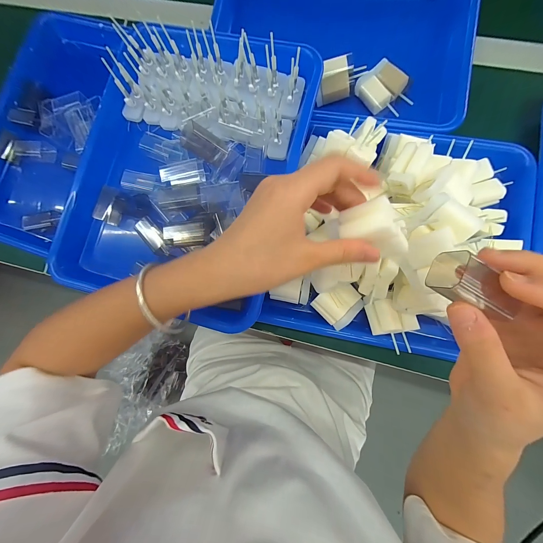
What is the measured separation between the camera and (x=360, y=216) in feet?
0.57

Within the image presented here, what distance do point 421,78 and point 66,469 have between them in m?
0.54

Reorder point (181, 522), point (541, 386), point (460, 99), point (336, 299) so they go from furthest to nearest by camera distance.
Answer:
point (460, 99) > point (336, 299) > point (181, 522) > point (541, 386)

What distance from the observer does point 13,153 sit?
371 millimetres

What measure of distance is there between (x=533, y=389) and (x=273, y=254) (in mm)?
157

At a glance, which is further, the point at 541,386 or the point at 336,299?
the point at 336,299

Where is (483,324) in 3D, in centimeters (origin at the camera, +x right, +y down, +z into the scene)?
(11.3, 2.8, 13.3)

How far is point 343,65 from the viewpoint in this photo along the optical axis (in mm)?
311

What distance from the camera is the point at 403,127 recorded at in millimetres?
307

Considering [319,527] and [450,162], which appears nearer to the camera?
[319,527]

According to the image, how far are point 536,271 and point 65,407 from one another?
32.2 cm

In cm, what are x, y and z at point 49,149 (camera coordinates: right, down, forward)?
(-32.8, -18.0, 36.9)

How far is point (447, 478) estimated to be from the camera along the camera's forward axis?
0.22 metres

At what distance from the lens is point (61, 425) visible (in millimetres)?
184

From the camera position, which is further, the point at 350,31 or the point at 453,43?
the point at 350,31

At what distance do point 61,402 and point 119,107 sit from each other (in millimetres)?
328

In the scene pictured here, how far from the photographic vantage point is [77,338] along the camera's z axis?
0.712 feet

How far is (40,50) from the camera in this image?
369 millimetres

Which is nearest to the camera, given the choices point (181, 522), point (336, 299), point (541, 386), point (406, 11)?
point (541, 386)

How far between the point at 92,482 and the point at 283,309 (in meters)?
0.20

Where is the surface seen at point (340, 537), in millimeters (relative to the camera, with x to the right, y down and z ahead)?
(51, 198, 186)

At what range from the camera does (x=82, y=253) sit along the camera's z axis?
1.009 feet

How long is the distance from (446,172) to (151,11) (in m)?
0.85
